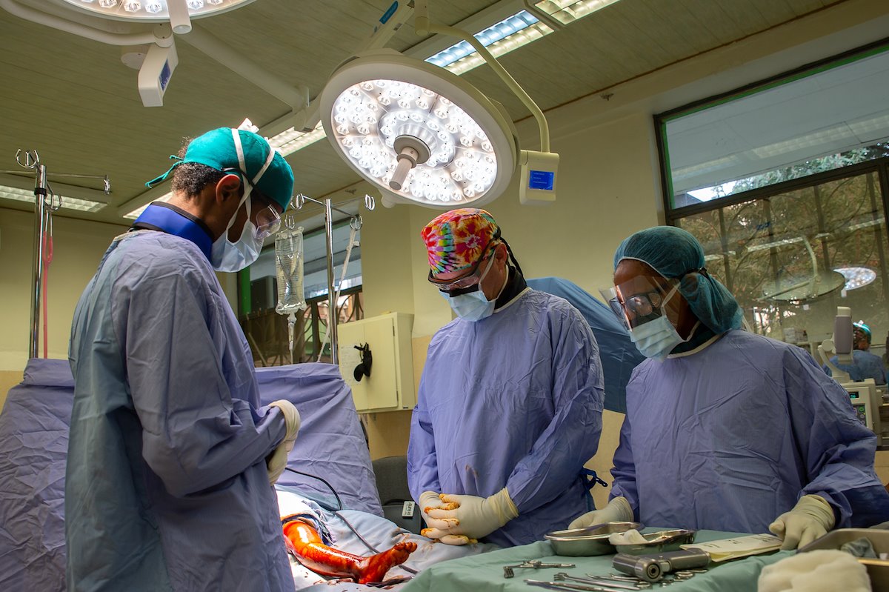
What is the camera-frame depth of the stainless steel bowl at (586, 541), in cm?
118.6
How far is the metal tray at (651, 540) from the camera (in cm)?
109.5
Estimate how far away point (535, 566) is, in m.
1.088
